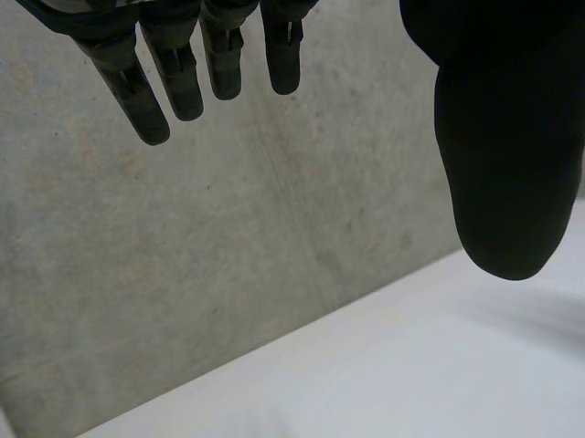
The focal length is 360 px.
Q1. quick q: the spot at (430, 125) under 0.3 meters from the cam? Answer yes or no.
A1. No

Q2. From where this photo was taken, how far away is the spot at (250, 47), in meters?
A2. 0.672

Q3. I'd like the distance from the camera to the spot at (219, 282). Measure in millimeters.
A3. 666

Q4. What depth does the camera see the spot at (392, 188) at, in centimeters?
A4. 76.0

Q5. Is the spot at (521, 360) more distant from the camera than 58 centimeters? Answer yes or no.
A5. No

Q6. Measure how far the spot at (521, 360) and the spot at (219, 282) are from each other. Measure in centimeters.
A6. 47.7

